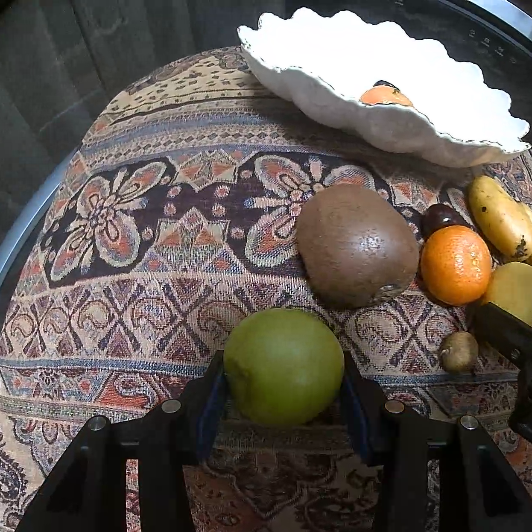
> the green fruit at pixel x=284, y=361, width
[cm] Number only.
4.4
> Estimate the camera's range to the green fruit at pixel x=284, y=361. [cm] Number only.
8.3
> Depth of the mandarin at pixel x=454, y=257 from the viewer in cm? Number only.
11.3
